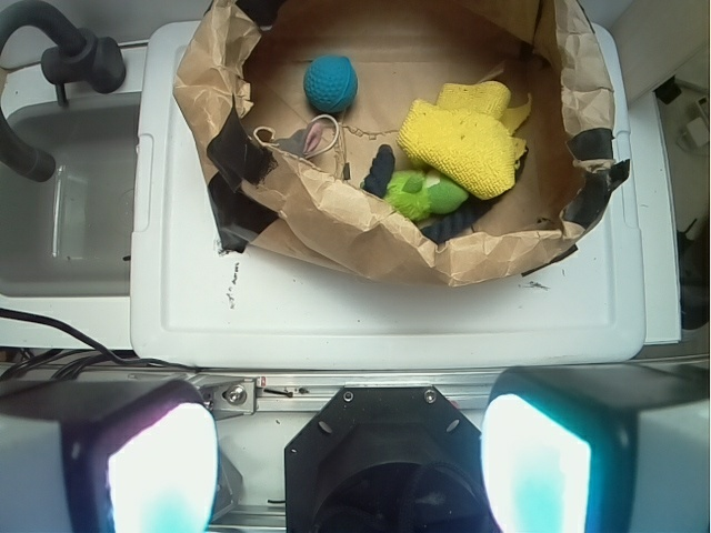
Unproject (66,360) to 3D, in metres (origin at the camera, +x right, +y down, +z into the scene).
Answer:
(-0.254, 0.083, 0.326)

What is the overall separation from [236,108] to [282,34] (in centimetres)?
14.4

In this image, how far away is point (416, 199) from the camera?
0.26 metres

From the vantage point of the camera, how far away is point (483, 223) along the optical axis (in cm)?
27.5

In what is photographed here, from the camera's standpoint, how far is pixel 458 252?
19.8 centimetres

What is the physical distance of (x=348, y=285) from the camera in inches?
11.64

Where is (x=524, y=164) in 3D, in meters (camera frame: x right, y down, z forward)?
(0.144, -0.082, 0.276)

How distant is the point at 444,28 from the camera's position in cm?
29.5

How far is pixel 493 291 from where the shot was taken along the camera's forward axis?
0.29 m

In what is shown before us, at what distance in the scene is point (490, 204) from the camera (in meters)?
0.28

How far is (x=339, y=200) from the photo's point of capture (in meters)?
0.19

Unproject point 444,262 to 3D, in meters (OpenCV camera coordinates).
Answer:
(0.058, -0.005, 0.198)

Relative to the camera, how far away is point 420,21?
0.29m
